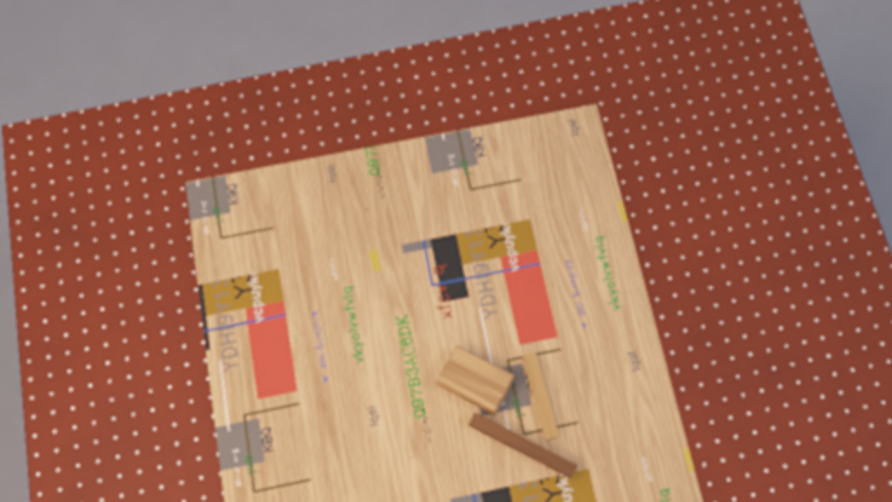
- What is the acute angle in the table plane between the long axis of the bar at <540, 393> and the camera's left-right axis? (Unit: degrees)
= 76
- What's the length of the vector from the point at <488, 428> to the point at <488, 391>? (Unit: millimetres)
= 25
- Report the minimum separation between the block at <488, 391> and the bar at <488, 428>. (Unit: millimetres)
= 5
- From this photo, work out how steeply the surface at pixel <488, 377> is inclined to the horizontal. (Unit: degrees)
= 0
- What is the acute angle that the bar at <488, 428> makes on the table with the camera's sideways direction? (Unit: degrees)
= 29
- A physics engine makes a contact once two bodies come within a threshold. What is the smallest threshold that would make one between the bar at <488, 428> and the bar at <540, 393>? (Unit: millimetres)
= 6
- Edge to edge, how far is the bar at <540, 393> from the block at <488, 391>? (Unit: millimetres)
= 9
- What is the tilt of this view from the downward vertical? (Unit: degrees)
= 20
